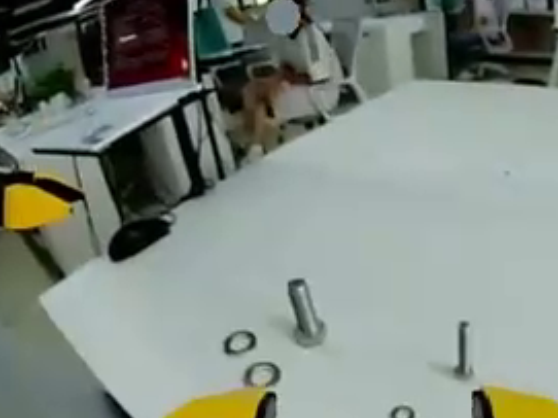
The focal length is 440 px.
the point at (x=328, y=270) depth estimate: 20.0 inches.
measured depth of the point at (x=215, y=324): 18.5 inches.
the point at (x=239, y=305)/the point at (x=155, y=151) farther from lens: The point at (x=155, y=151).
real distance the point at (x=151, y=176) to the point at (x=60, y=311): 86.0 inches.
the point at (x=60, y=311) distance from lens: 22.0 inches.
